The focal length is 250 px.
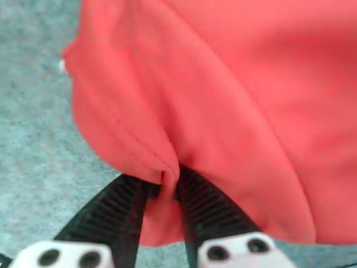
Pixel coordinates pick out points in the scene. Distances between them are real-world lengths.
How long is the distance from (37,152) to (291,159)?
0.113 meters

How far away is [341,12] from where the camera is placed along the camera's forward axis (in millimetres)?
81

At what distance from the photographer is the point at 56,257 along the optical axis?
7.3 cm

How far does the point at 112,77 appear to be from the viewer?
9.3cm

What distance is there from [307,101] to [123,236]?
0.083 meters

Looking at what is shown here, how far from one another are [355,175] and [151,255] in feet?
0.365

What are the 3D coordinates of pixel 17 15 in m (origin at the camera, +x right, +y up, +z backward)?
(-0.053, 0.039, -0.085)

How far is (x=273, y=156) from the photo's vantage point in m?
0.106

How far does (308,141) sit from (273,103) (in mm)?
24

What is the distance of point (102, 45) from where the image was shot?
0.088m

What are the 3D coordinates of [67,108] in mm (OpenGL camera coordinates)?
(-44, 9, -103)

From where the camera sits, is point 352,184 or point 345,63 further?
point 352,184

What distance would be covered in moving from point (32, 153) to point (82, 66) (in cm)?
5.0

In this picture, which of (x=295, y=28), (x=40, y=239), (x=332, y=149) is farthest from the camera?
(x=40, y=239)

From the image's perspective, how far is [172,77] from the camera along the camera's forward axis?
3.72 inches

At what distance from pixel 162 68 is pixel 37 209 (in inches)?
3.97

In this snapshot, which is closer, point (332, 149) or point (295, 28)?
point (295, 28)

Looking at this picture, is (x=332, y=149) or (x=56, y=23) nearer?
(x=56, y=23)

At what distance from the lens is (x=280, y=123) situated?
0.339ft

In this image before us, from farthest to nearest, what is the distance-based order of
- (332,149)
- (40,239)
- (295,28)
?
(40,239)
(332,149)
(295,28)

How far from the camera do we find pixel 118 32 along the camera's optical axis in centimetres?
8.7

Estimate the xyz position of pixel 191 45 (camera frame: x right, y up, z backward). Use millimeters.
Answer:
(6, 30, -88)

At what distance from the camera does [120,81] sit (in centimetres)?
9.4
